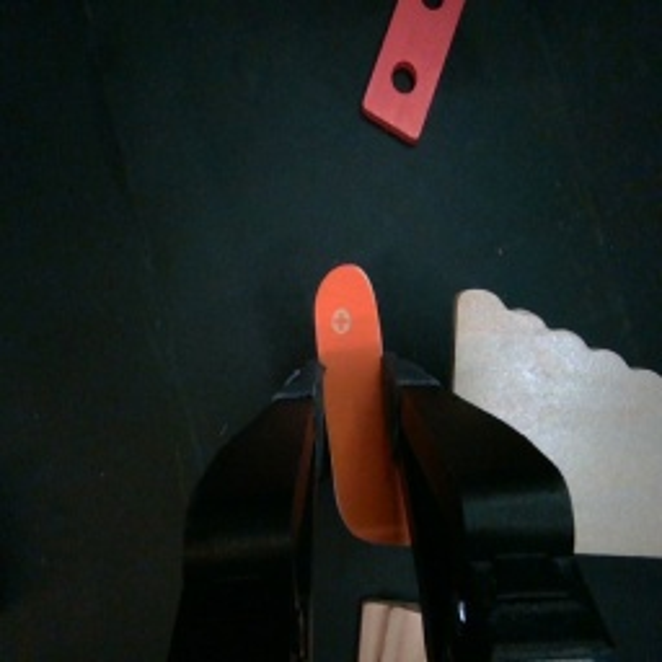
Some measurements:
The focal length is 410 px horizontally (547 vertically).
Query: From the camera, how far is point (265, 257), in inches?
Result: Depth: 6.7 inches.
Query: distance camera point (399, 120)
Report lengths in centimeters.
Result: Roughly 17.3 centimeters.
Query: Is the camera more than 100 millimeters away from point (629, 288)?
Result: Yes.
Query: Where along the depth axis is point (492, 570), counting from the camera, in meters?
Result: 0.071 meters from the camera.
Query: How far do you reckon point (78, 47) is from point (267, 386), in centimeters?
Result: Estimated: 13.8 centimeters.
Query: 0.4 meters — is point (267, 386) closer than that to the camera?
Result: Yes.
